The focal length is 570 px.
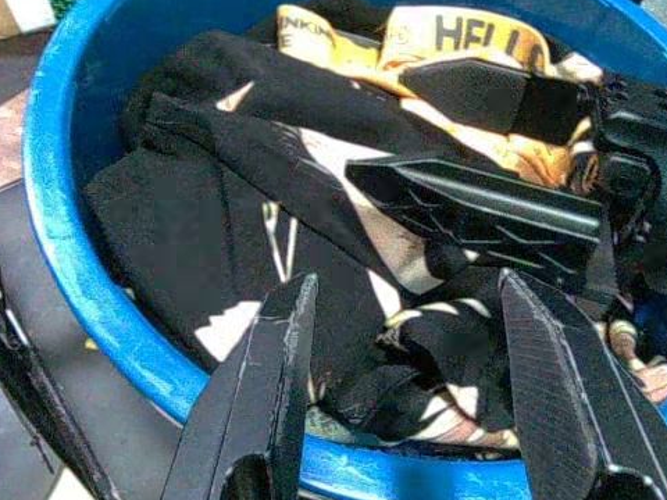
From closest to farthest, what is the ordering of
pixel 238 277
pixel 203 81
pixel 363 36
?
pixel 238 277
pixel 203 81
pixel 363 36

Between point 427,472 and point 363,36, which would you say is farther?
point 363,36

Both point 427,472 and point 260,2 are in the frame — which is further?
point 260,2

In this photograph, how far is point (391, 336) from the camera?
0.640 ft

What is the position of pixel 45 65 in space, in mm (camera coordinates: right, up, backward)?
(-105, 67, -201)

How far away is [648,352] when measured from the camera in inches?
8.29

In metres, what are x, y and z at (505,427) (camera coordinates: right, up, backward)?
(0.058, -0.059, -0.190)

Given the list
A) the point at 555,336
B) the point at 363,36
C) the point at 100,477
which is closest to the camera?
the point at 555,336

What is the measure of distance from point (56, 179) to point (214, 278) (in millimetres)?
60

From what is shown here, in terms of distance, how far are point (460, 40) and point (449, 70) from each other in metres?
0.062

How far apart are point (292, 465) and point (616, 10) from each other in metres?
0.318

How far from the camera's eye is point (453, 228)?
17.4cm

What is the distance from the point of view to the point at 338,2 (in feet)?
1.053

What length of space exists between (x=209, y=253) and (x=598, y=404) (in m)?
0.145

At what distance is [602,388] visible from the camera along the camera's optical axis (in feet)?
0.244

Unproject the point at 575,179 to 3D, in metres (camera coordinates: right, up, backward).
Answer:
(0.086, 0.025, -0.196)

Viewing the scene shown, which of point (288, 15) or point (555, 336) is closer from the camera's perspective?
point (555, 336)

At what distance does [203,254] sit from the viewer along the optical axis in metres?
0.194

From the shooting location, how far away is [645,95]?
6.62 inches

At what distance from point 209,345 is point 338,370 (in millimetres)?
44

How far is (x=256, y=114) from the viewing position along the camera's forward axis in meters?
0.225

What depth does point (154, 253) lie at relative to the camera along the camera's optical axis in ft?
0.628

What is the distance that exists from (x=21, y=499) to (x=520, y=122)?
770 millimetres
